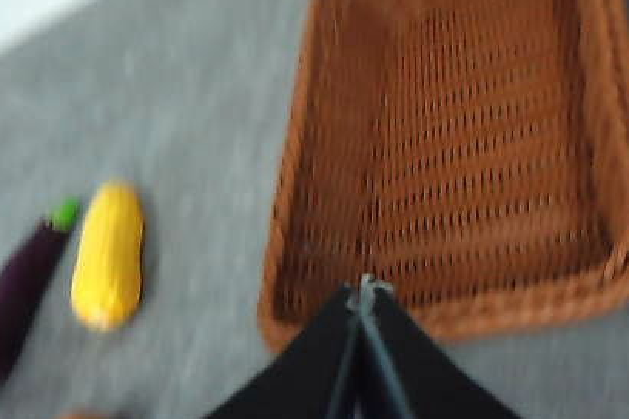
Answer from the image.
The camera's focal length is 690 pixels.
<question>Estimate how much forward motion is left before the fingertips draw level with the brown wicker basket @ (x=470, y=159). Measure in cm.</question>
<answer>24 centimetres</answer>
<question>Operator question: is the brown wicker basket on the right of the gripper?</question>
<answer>Yes</answer>
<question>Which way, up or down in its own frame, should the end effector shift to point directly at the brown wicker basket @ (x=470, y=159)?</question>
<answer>Down</answer>
